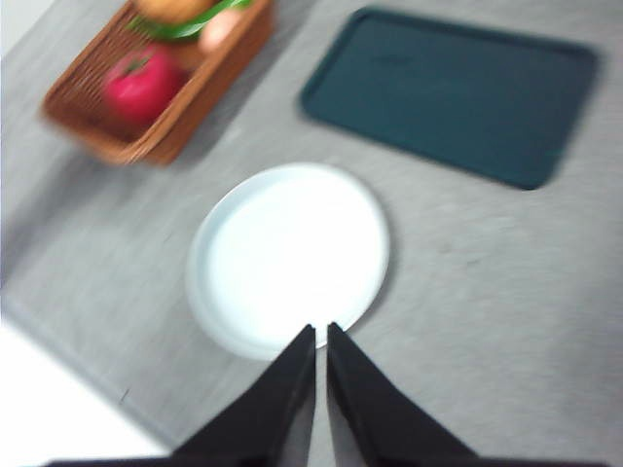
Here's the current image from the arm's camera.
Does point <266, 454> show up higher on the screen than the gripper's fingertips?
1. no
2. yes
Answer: 1
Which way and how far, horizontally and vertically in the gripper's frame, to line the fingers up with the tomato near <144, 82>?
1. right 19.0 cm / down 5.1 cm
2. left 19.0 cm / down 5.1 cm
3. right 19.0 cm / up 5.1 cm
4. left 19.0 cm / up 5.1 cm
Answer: 4
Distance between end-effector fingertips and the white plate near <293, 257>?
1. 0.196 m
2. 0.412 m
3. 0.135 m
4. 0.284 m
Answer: 4
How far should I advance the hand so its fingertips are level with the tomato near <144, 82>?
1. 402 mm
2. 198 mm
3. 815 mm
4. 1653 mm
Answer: 1
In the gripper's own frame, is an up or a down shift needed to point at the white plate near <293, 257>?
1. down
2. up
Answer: 1
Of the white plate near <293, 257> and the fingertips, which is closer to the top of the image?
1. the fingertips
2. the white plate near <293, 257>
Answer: 2
